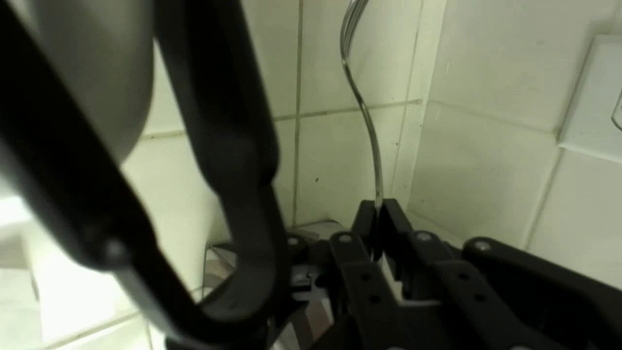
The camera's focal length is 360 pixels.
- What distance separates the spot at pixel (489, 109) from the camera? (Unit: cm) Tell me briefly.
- Estimated at 28.4 centimeters.
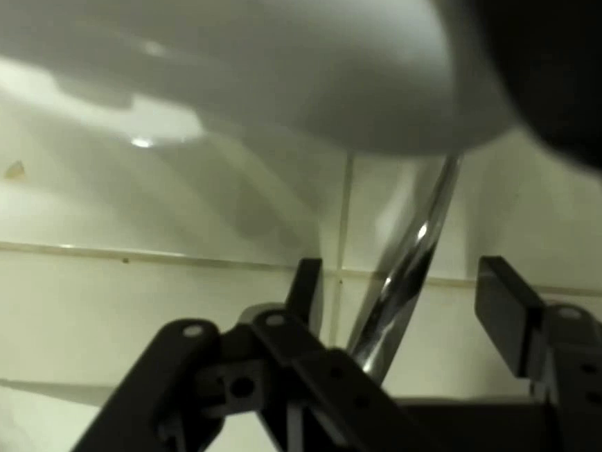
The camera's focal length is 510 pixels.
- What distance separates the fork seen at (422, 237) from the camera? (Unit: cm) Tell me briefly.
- Estimated at 17.9 centimeters.
